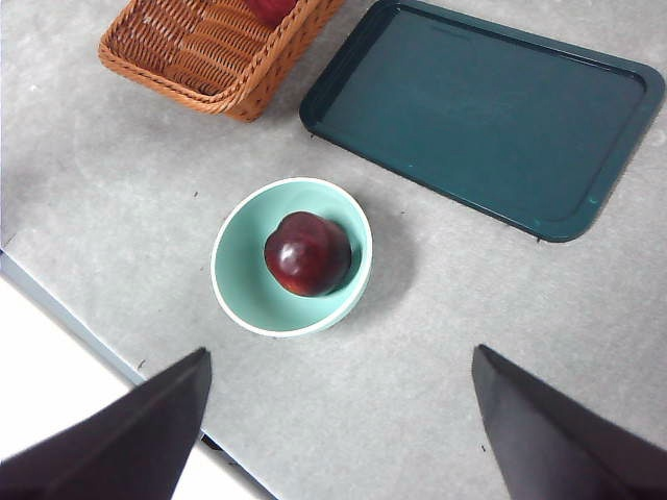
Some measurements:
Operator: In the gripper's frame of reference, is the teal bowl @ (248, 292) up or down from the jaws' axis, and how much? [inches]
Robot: down 3.6 in
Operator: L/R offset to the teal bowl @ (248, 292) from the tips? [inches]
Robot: left 2.9 in
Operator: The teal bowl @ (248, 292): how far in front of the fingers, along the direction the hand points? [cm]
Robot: 22.6 cm
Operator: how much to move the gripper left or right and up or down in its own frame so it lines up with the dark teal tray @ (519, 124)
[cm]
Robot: right 14.2 cm / up 2.8 cm
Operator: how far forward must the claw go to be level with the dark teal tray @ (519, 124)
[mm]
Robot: 285 mm
